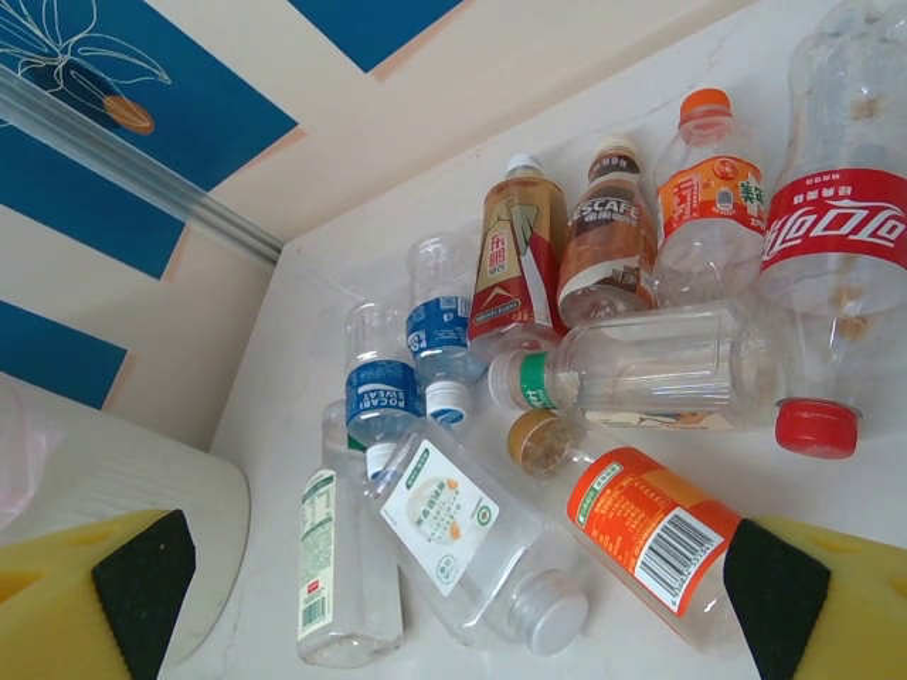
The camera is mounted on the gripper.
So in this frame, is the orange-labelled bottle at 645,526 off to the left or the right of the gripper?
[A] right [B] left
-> [A] right
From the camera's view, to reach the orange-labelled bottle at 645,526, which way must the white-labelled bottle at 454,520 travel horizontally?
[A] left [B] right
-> [B] right
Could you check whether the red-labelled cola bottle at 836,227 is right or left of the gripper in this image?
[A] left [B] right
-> [B] right
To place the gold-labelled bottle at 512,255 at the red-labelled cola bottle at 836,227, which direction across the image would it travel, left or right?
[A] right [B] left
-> [A] right
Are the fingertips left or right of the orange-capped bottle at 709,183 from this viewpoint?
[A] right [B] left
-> [B] left
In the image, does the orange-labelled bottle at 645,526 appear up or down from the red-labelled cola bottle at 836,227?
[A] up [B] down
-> [B] down
